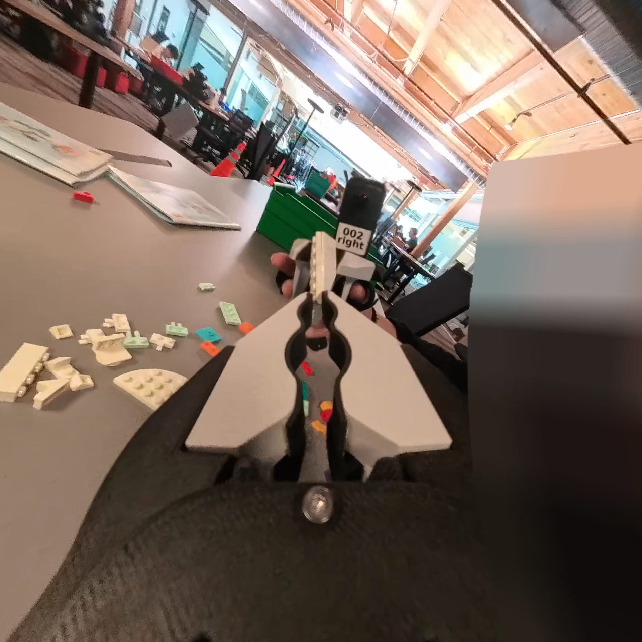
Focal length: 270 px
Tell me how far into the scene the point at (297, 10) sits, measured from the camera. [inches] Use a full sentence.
From the viewpoint of this photo, the point at (297, 10) is 176.9 inches away.
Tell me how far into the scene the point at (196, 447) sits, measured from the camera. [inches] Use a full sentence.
From the viewpoint of this photo, the point at (196, 447) is 2.5 inches away.
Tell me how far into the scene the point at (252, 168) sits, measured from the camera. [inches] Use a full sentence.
From the viewpoint of this photo, the point at (252, 168) is 78.7 inches away.
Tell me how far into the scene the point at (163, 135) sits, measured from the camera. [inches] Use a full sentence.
From the viewpoint of this photo, the point at (163, 135) is 159.2 inches away.
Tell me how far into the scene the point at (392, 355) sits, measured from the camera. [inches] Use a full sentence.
From the viewpoint of this photo, the point at (392, 355) is 3.6 inches away.
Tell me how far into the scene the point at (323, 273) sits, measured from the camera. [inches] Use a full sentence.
From the viewpoint of this photo, the point at (323, 273) is 6.1 inches away.
